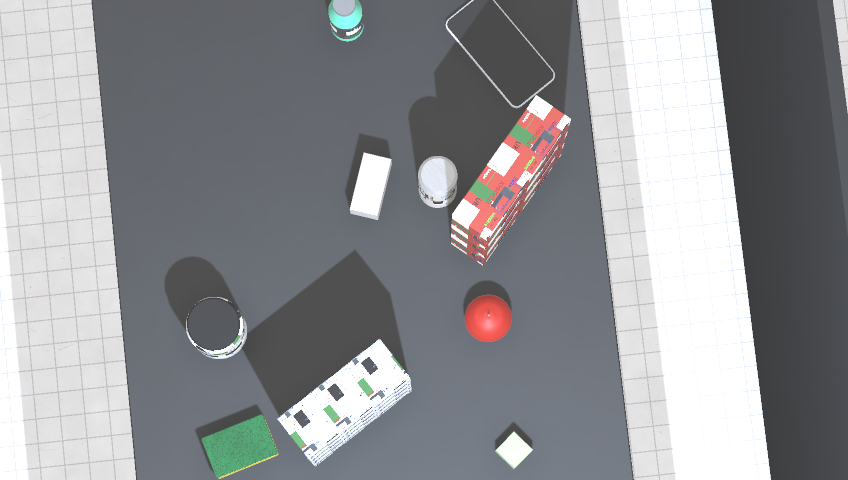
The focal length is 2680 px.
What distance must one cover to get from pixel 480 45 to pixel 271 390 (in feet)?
1.854

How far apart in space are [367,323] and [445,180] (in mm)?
249

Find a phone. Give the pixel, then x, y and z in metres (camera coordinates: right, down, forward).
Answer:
(500, 51), at (0.107, -0.265, 3.766)

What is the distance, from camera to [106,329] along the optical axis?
4.393 metres

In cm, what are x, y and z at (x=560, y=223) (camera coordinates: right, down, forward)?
(19.0, -2.3, 374.1)

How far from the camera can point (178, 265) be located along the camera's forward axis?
3.736m

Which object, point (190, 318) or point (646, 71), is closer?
point (190, 318)

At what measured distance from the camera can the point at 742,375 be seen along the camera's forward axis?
4379mm

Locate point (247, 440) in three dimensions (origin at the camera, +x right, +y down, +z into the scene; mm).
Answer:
(-241, 274, 3668)

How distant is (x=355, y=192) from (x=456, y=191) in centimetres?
14.4

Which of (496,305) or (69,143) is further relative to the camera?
(69,143)

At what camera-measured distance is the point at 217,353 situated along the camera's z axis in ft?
11.905

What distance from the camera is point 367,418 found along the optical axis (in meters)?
3.592

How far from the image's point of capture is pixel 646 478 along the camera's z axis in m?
4.357

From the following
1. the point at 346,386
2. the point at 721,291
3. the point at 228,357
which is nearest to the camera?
the point at 346,386

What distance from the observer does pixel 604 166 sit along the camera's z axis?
4.426 meters

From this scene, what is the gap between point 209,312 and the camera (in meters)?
3.614

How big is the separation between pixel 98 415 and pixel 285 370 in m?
0.749

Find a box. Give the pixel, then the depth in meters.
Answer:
(346, 402), 3.480 meters
